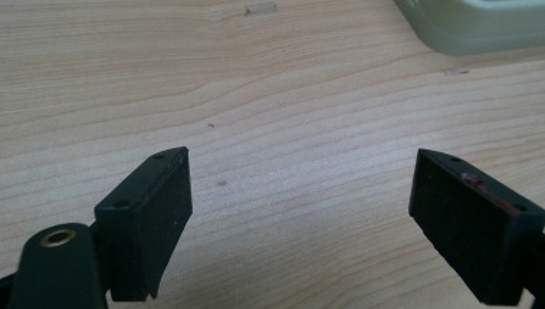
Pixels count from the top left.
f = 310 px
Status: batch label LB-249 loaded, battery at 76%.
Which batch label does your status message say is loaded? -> The loaded batch label is LB-249.
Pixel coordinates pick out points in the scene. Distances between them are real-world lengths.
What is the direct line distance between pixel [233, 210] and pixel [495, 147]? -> 14.1 cm.
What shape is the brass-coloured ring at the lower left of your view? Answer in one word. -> Round
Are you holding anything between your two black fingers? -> No, nothing.
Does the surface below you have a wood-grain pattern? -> Yes, it does.
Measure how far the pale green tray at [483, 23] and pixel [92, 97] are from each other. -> 21.5 cm.
